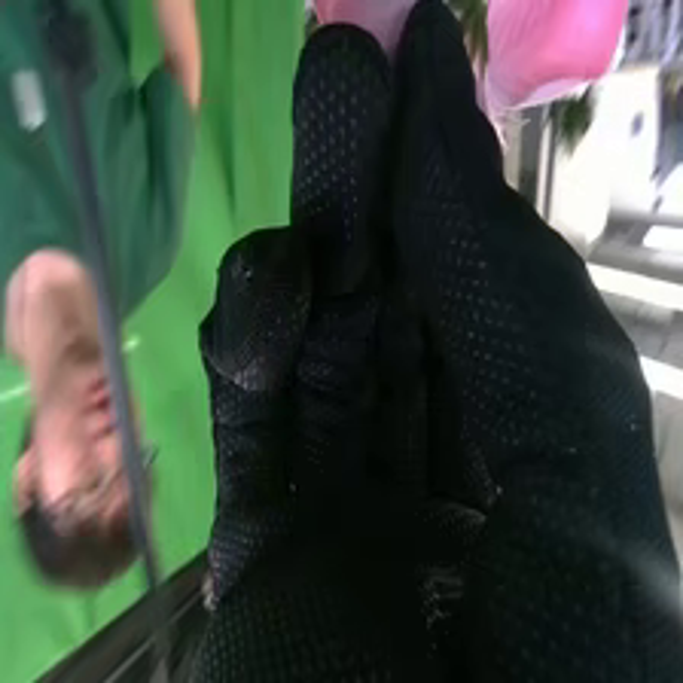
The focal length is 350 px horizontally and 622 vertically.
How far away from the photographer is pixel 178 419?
1.263m

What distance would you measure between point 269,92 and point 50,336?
0.936 m

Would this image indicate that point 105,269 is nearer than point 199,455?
Yes

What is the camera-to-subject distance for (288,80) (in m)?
1.359

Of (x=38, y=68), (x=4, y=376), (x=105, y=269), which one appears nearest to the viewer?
(x=105, y=269)

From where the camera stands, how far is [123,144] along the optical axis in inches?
25.52

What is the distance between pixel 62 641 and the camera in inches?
42.48

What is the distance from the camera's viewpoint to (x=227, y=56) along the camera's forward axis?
1177 mm

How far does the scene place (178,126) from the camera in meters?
0.714

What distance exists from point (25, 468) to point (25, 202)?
23.8 cm

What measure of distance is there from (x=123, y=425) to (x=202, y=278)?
3.046 feet

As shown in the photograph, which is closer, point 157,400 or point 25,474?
point 25,474

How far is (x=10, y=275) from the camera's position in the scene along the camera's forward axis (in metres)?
0.550

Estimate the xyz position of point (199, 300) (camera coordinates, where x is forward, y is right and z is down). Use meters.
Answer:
(1.223, -0.517, -0.078)

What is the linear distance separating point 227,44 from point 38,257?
79.6 cm

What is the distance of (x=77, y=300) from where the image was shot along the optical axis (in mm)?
574

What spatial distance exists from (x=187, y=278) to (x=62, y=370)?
66.8cm

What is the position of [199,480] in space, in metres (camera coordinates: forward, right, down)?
(1.360, -0.575, 0.315)

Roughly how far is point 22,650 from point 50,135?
0.972 meters

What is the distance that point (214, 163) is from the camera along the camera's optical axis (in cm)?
118.5

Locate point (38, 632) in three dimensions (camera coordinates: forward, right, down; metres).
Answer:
(1.037, -0.929, 0.501)

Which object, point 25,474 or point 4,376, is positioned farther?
point 4,376

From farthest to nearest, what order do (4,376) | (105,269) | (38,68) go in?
(4,376) → (38,68) → (105,269)
